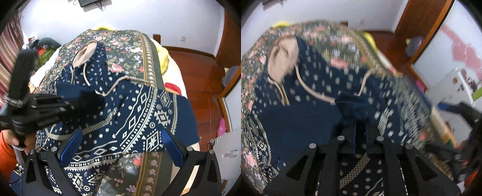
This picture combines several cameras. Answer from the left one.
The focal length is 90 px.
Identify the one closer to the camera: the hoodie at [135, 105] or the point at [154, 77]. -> The closer one is the hoodie at [135, 105].
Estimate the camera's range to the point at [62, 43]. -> Roughly 118.8 centimetres from the viewpoint.
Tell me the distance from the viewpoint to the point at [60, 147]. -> The point at [60, 147] sits about 6.6 centimetres away.
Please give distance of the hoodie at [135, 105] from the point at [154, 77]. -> Straight line: 14.8 centimetres.
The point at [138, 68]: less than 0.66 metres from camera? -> yes
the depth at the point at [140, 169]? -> About 13.4 centimetres from the camera.
